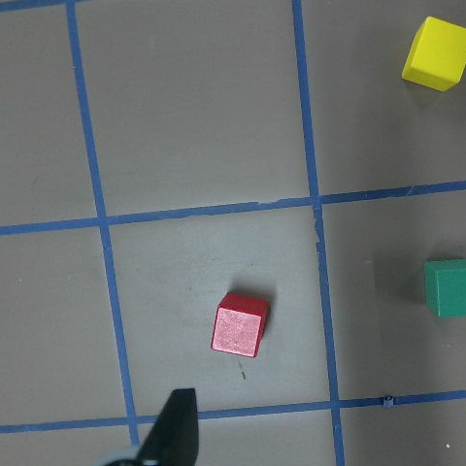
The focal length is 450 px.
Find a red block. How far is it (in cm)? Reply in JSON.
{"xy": [242, 315], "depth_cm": 45.9}
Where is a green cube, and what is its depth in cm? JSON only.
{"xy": [453, 282], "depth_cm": 45.0}
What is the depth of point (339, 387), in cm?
52.0
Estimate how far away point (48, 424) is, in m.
0.54
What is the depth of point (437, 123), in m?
0.48
